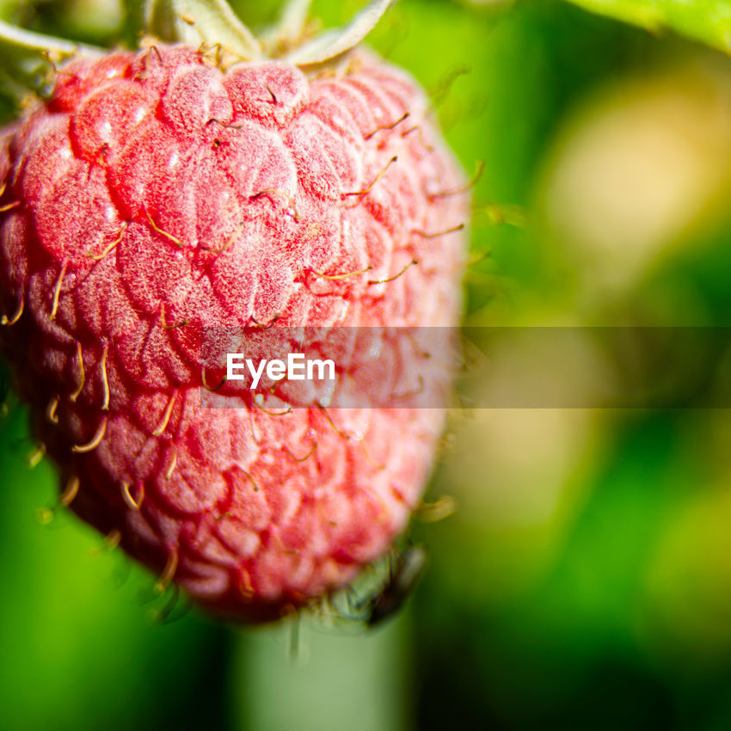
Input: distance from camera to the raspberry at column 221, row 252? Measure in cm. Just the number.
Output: 3.9
